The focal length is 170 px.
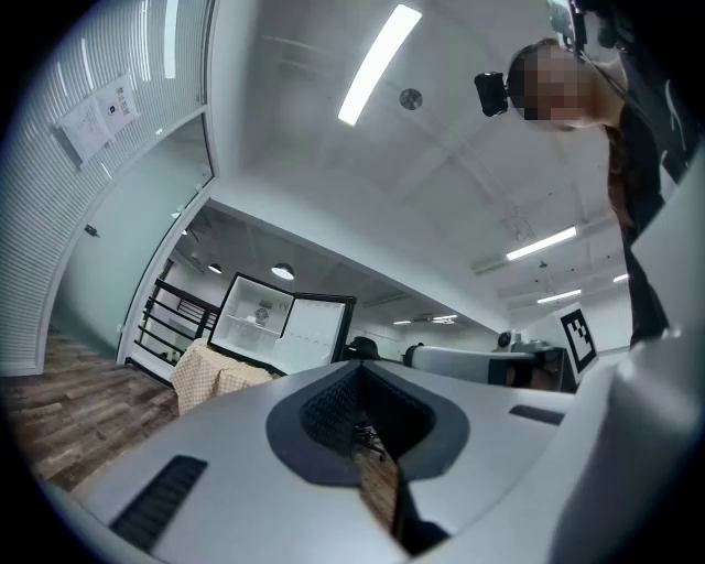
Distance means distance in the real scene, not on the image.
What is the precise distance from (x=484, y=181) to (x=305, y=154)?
296.5 centimetres

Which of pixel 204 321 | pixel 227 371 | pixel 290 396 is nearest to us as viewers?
pixel 290 396

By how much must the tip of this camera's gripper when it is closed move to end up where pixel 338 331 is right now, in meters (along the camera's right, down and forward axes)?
(-0.074, 0.161, 0.588)

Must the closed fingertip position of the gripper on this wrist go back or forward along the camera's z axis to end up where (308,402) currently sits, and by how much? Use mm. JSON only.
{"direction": "back", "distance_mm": 50}

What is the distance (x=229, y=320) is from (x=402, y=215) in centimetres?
310.5

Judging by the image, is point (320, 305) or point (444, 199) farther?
point (444, 199)

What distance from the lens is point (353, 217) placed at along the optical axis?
2572 millimetres

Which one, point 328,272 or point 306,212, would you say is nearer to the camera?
point 306,212

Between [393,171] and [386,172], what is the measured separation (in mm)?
128

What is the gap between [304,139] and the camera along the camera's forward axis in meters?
2.121

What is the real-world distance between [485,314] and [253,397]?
503.1 cm

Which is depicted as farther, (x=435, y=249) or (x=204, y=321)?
(x=435, y=249)

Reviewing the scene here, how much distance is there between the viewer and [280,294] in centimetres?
98.6

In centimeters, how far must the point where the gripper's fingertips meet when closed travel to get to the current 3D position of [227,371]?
80.3

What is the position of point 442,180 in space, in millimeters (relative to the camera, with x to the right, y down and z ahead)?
(1437, -1653, 2286)

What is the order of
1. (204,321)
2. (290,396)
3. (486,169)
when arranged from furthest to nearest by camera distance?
(486,169) → (204,321) → (290,396)

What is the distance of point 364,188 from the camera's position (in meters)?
2.759

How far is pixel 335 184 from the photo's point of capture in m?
2.568

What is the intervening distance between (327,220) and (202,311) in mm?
1963

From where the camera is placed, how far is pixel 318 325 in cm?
77.0

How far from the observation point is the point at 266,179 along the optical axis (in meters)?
2.092

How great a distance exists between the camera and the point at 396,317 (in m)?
5.309

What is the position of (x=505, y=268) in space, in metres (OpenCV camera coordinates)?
(3.602, -0.312, 3.169)

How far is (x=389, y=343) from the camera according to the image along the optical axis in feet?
16.624

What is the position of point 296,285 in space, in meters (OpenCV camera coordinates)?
(-1.686, 0.135, 4.757)

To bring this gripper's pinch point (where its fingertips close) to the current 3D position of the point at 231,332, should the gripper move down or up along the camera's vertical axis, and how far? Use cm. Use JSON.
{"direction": "down", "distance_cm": 29.1}

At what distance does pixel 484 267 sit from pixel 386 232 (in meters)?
2.743
